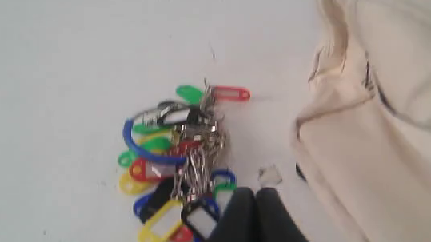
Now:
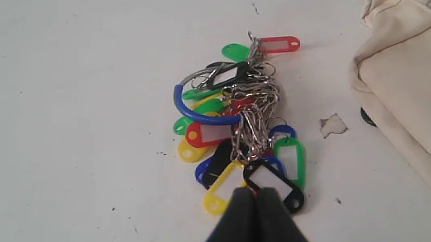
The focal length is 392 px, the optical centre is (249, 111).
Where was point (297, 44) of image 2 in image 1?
[248, 95]
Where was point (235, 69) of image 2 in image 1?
[187, 111]
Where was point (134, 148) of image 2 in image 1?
[75, 174]
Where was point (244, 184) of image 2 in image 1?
[181, 223]
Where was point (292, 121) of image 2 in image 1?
[233, 168]
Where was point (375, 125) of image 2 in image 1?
[306, 181]
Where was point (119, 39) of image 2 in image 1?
[74, 60]
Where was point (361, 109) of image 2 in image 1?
[297, 164]
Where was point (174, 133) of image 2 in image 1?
[118, 165]
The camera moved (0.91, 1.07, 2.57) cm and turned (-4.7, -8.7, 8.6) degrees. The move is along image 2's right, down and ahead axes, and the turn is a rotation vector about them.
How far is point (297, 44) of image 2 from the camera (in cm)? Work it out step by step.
Same point in image 1: (248, 95)
Lens distortion: small
With the camera's turn undone = (248, 95) rotated by (4.7, 8.7, -8.6) degrees = (303, 58)
Parallax in y = 58 - 44 = 14 px
Pixels from centre = 58 - 111 = -53 px
Depth = (focal length * move down - pixels from centre * move ahead) / parallax = (392 * 1.07 - (-53) * 2.57) / 14 = (419.44 - (-136.21)) / 14 = 555.65 / 14 = 39.7 cm
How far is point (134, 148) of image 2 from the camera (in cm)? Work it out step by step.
Same point in image 1: (75, 174)
Lens distortion: small
With the camera's turn undone = (75, 174) rotated by (4.7, 8.7, -8.6) degrees = (152, 158)
Parallax in x = 152 - 134 = 18 px
Pixels from centre = 152 - 249 = -97 px
Depth = (focal length * move right - pixels from centre * move ahead) / parallax = (392 * 0.91 - (-97) * 2.57) / 18 = (356.72 - (-249.29)) / 18 = 606.01 / 18 = 33.7 cm
